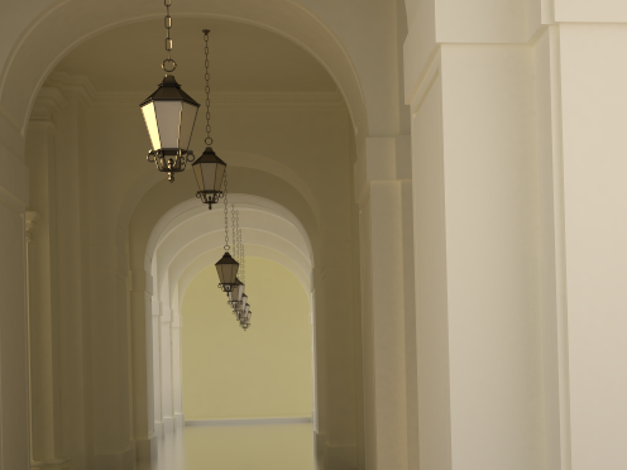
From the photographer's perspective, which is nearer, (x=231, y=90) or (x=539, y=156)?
(x=539, y=156)

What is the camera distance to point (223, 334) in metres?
45.8

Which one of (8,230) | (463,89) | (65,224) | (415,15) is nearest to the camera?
(463,89)

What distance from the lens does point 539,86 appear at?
254 inches

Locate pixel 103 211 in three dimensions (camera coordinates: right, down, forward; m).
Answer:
(-3.59, -0.37, 19.42)

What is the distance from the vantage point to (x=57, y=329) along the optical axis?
58.7ft

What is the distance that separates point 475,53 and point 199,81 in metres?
12.7

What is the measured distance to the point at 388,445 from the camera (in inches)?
422

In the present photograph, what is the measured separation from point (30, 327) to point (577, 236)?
1256cm

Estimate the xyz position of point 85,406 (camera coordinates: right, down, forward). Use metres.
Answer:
(-3.72, 2.80, 18.16)

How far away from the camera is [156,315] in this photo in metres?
32.7

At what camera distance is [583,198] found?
609 centimetres

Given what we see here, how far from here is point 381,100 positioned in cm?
1114

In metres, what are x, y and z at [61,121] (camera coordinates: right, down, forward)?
(-4.07, -1.79, 18.59)

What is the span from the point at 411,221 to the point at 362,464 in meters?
8.15

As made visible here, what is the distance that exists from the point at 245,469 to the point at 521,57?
14540 millimetres

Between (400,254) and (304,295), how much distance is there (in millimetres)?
35235

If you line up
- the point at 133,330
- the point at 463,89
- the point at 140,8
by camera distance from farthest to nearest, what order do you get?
the point at 133,330 > the point at 140,8 > the point at 463,89

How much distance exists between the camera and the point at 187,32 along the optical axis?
642 inches

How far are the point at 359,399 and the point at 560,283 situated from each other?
40.7 ft

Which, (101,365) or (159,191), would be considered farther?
(159,191)

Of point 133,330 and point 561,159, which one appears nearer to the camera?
point 561,159

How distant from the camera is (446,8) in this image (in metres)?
6.57
